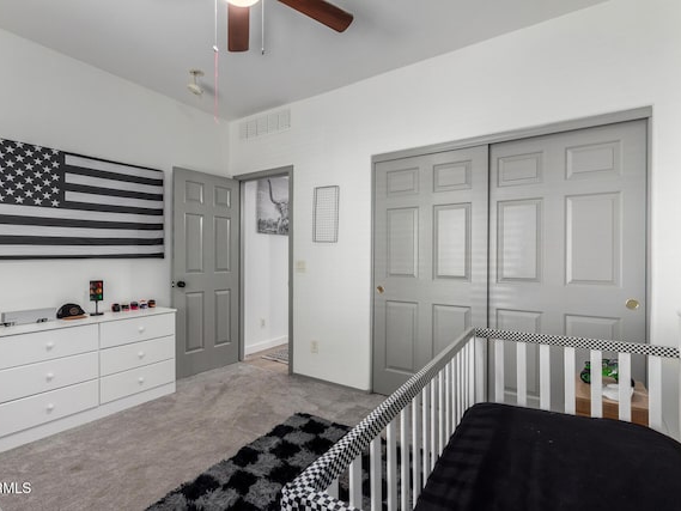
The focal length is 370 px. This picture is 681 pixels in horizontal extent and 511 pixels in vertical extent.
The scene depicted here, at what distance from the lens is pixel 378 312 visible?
120 inches

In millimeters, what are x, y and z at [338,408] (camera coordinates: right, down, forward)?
(-21, 1155, 2770)

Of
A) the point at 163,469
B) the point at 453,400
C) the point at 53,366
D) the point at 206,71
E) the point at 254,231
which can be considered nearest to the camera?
the point at 453,400

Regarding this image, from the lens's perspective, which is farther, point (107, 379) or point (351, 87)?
point (351, 87)

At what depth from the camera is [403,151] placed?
2.92 m

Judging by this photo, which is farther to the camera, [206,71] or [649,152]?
[206,71]

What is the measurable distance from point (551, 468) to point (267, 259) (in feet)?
12.3

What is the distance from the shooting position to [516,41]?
2.47 meters

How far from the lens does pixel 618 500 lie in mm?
987

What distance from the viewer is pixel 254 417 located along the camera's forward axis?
8.52 feet

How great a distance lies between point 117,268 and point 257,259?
1.58 m

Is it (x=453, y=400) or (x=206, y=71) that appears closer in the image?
(x=453, y=400)

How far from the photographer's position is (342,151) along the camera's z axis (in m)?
3.23

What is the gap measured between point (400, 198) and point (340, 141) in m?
0.78

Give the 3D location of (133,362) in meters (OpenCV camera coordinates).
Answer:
(-1.58, 0.81, 2.75)

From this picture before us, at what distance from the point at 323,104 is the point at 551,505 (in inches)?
125

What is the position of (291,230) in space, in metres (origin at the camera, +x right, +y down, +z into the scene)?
(-0.48, -0.24, 3.56)

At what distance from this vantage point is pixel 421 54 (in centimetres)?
274

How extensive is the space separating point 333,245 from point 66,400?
2.22 metres

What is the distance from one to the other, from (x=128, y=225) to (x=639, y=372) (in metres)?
3.71

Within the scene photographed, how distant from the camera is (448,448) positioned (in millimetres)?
1275

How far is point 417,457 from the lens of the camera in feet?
3.90

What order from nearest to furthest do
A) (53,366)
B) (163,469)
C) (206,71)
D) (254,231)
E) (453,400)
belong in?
(453,400), (163,469), (53,366), (206,71), (254,231)
